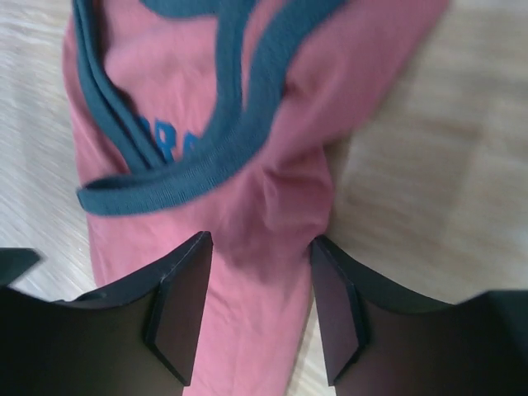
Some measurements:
Sideways move to line up with the navy-trimmed armhole at [235, 134], please.
Left 1.0 cm.
How far past the fingertips, in the pointing direction, is the navy-trimmed armhole at [235, 134]?
[1] 3.0 cm
[2] 5.5 cm
[3] 0.9 cm
[4] 1.7 cm
1
